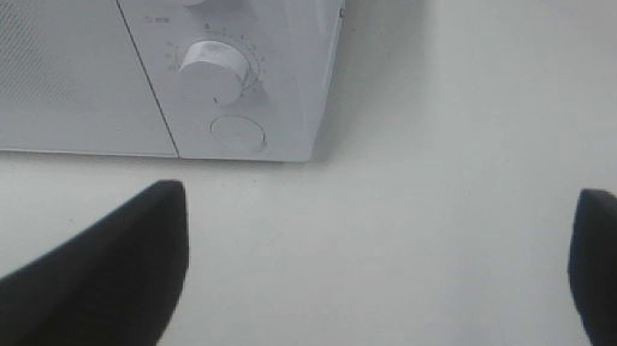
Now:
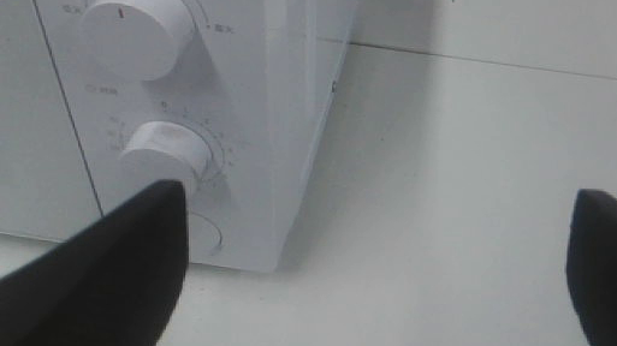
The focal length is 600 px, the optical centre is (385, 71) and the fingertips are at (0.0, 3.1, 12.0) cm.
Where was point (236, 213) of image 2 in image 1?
[274, 112]
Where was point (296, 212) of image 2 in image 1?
[322, 113]
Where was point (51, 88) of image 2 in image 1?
[117, 24]
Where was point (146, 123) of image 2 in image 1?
[195, 43]
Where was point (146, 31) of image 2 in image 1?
out of view
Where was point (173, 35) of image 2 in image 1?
out of view
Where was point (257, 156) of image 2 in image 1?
[285, 62]
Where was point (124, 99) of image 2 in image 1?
[175, 25]
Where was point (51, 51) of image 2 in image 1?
out of view
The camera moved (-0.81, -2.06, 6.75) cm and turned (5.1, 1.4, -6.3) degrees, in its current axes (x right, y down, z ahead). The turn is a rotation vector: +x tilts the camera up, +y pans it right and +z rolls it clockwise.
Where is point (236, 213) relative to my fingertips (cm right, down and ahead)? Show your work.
Same point in image 1: (274, 112)
Lens distortion: small
With the camera's turn undone = (274, 112) rotated by (-5.1, -1.4, 6.3) degrees = (251, 153)
Parallax in y = 153 - 213 = -60 px
Pixels from centre = 153 - 71 = 82 px
Depth = (focal length * move down - pixels from centre * move ahead) / parallax = (600 * (-2.06) - 82 * 6.75) / (-60) = (-1236 - 553.5) / (-60) = -1789.5 / (-60) = 29.8 cm
Right of the camera = (x - centre x) * depth / focal length = (236 - 385) * 29.8 / 600 = -7.4 cm
Down from the camera = (y - centre y) * depth / focal length = (213 - 71) * 29.8 / 600 = 7.1 cm
Offset = (right, down, depth) - fingertips = (-7.4, 7.1, 29.8) - (0.0, 3.1, 12.0) = (-7.4, 4.0, 17.8) cm
Between the fingers? no
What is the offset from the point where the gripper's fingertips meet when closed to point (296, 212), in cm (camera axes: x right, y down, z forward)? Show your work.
Same point in image 1: (322, 113)
Lens distortion: small
With the camera's turn undone = (322, 113) rotated by (-5.1, -1.4, 6.3) degrees = (299, 159)
Parallax in y = 159 - 212 = -53 px
Pixels from centre = 159 - 71 = 88 px
Depth = (focal length * move down - pixels from centre * move ahead) / parallax = (600 * (-2.06) - 88 * 6.75) / (-53) = (-1236 - 594) / (-53) = -1830 / (-53) = 34.5 cm
Right of the camera = (x - centre x) * depth / focal length = (296 - 385) * 34.5 / 600 = -5.1 cm
Down from the camera = (y - centre y) * depth / focal length = (212 - 71) * 34.5 / 600 = 8.1 cm
Offset = (right, down, depth) - fingertips = (-5.1, 8.1, 34.5) - (0.0, 3.1, 12.0) = (-5.1, 5.0, 22.5) cm
Between the fingers? no
